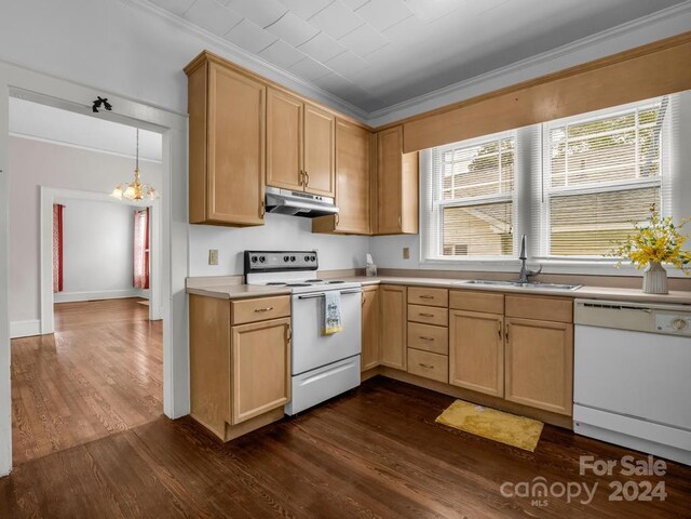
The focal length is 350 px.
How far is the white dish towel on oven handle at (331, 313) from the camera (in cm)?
271.1
